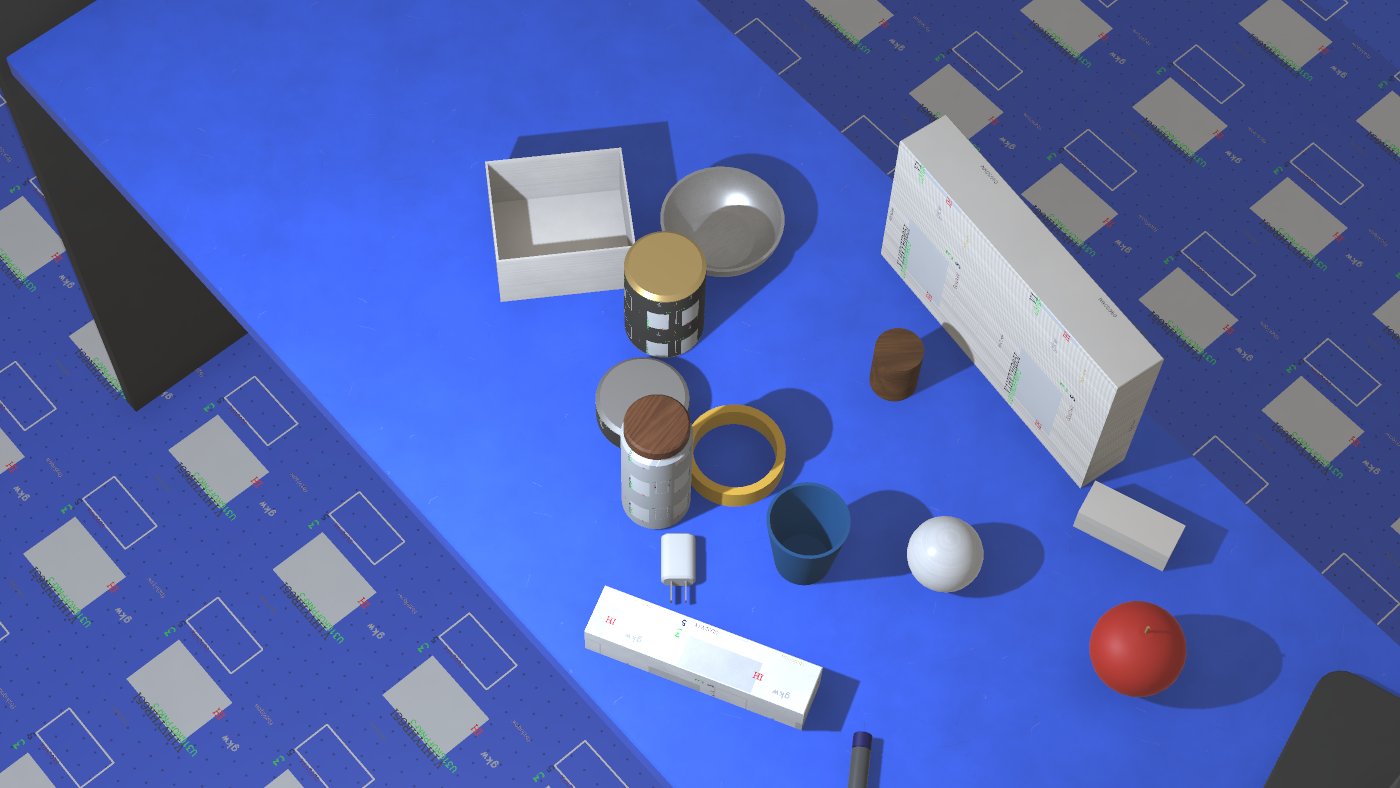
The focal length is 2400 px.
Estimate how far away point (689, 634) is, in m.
2.050
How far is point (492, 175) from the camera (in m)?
2.252
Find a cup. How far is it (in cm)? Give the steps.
Location: (806, 531)
Opposite edges: (781, 575), (825, 486)
Size in pixels = sqrt((825 - 781)^2 + (575 - 486)^2) = 99 px
Physical size ≈ 8.6 cm
Depth = focal length * physical size / size in pixels = 2400 * 8.6 / 99 = 208.5 cm
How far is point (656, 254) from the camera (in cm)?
214.6
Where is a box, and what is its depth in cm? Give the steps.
Location: (1017, 302)
Opposite edges: (897, 159), (1132, 436)
Size in pixels = sqrt((1132 - 897)^2 + (436 - 159)^2) = 363 px
Physical size ≈ 32.1 cm
Depth = focal length * physical size / size in pixels = 2400 * 32.1 / 363 = 212.2 cm
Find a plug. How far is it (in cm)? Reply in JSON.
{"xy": [678, 560], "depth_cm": 210.3}
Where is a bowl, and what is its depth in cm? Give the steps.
Location: (726, 218)
Opposite edges: (685, 177), (766, 258)
Size in pixels = sqrt((766 - 685)^2 + (258 - 177)^2) = 115 px
Physical size ≈ 11.0 cm
Depth = focal length * physical size / size in pixels = 2400 * 11.0 / 115 = 229.6 cm
